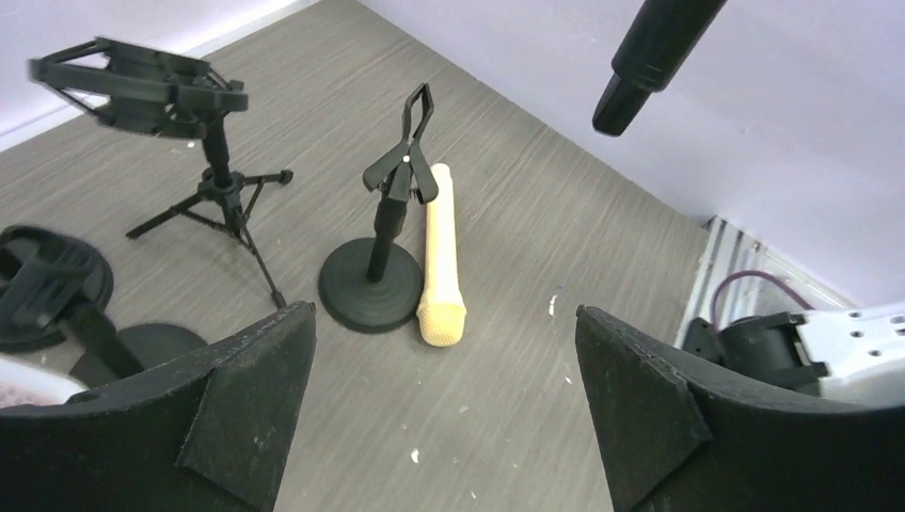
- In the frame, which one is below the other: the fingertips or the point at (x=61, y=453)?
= the point at (x=61, y=453)
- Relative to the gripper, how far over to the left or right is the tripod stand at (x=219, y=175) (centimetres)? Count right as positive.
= -19.5
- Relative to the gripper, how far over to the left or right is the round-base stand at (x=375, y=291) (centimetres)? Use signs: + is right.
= -7.6
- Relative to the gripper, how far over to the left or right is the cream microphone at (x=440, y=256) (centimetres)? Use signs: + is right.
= -1.0
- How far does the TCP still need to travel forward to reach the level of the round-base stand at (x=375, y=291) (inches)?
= 7.7
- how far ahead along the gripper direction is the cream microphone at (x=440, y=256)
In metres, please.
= 0.240
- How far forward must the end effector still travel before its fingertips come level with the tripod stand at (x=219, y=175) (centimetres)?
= 22.2
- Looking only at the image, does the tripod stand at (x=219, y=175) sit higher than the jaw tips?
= yes
